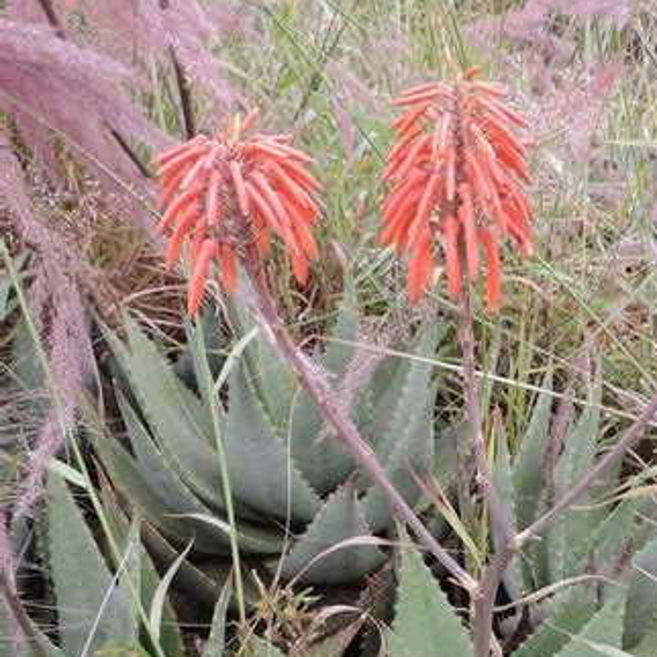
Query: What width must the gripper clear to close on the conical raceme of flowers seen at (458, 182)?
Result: roughly 0.09 m
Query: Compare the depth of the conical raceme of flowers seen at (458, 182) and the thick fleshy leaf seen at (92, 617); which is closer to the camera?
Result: Should be the conical raceme of flowers.
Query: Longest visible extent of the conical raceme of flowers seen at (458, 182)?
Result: I'd say 0.15 m.
